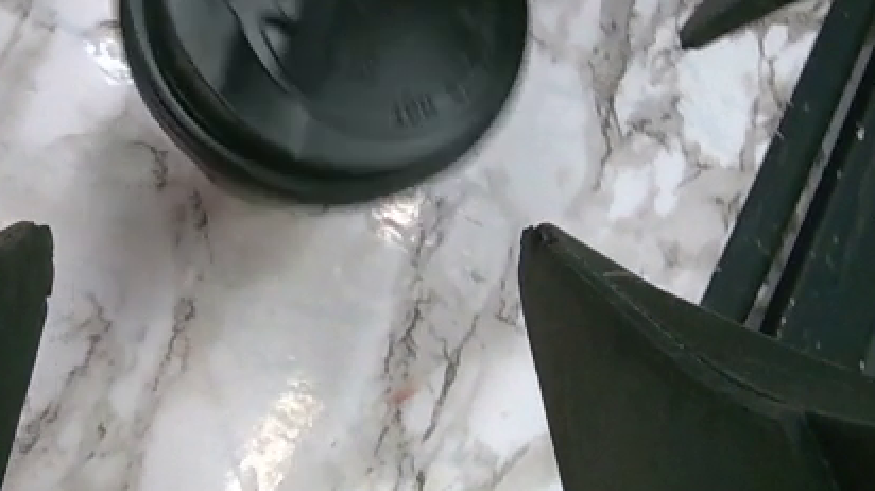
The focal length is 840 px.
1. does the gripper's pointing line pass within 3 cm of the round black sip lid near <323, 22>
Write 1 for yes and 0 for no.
1
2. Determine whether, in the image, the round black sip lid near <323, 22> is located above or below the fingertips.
above
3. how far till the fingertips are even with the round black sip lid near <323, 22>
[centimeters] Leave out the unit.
4.4
